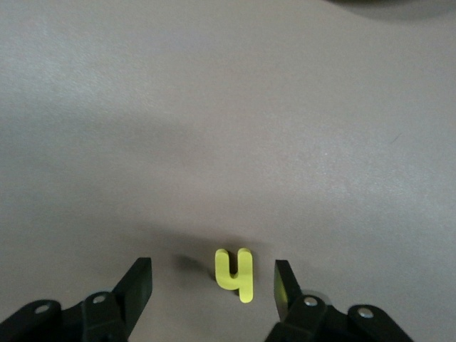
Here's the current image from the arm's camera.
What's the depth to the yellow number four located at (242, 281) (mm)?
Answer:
approx. 171 mm
